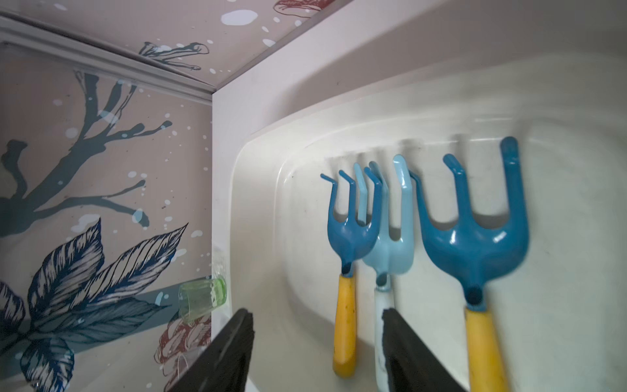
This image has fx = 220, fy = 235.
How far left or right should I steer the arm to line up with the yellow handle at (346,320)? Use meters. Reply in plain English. The left/right displacement of the yellow handle at (346,320) relative to the tool tip is 0.033 meters right.
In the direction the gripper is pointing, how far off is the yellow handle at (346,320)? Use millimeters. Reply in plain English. Measured along the approach axis, the fingertips are short of the yellow handle at (346,320) by 93 millimeters.
